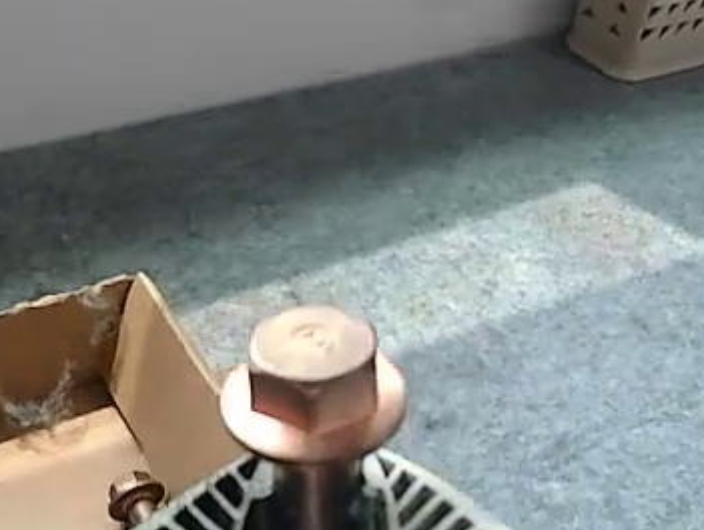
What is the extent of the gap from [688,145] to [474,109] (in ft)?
0.443

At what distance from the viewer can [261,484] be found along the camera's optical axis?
118 millimetres

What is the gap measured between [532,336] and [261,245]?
0.139m

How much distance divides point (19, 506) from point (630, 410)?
0.825 feet

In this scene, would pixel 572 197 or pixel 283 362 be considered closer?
pixel 283 362

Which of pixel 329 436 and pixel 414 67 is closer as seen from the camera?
pixel 329 436

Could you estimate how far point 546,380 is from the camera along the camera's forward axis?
15.71 inches

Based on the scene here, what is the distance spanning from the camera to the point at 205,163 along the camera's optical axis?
0.499 metres

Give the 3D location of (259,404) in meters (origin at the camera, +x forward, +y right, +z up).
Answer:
(0.101, -0.010, -0.016)

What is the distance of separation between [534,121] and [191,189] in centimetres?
22.7

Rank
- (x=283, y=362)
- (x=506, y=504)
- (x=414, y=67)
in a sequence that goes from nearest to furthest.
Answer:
(x=283, y=362)
(x=506, y=504)
(x=414, y=67)

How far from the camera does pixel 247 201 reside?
0.478 metres

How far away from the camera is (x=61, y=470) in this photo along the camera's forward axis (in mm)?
330

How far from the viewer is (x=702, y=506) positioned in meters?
0.353

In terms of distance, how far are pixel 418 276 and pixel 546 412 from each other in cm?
9.8

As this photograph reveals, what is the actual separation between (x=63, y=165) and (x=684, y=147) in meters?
0.371

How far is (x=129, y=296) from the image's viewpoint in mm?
347

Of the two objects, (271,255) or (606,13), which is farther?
(606,13)

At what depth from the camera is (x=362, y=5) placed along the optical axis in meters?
0.564

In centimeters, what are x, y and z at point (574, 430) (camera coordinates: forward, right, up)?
(37.8, 9.4, -7.0)

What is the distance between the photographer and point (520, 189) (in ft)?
1.690

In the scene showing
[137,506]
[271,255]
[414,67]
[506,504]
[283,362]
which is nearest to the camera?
[283,362]

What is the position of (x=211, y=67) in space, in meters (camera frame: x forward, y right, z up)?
(0.530, -0.081, 0.113)
